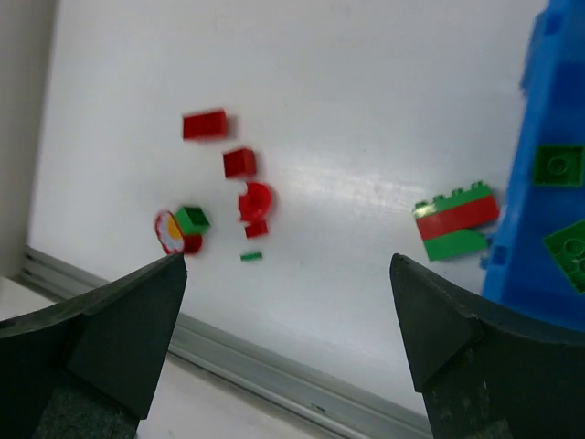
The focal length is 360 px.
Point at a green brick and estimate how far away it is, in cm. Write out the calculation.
Location: (191, 219)
Endpoints: (185, 205), (199, 235)
Size in the image = √((199 − 185)² + (235 − 205)²) = 33 px
True size ≈ 4.1 cm
Distance = focal length × true size ÷ size in the image = 360 × 4.1 ÷ 33 = 44.7 cm
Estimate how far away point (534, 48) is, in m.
0.219
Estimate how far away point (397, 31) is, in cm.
35.0
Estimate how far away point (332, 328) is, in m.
0.376
